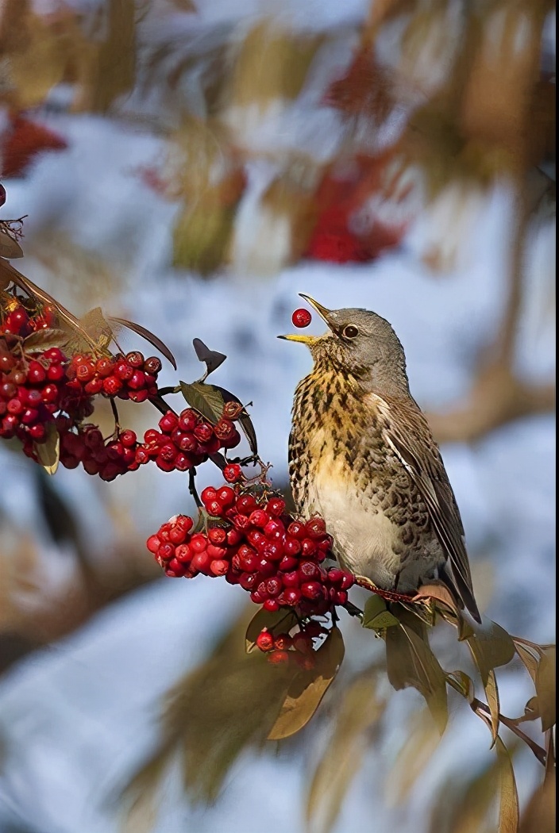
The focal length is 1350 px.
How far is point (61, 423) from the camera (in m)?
0.692
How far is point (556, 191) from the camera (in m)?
0.727
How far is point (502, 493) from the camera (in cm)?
71.4
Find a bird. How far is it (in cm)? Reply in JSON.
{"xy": [374, 461], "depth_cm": 71.2}
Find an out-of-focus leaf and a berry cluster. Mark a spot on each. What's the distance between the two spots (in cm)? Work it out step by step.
Out-of-focus leaf: pixel (310, 688), depth ≈ 70.2 cm
Berry cluster: pixel (256, 552), depth ≈ 68.2 cm
Gap in the image plane ≈ 7.8 cm
Depth gap = 70.2 − 68.2 = 2.0 cm
Distance = √(gap in the image plane² + depth gap²) = √(7.8² + 2.0²) = 8.1 cm
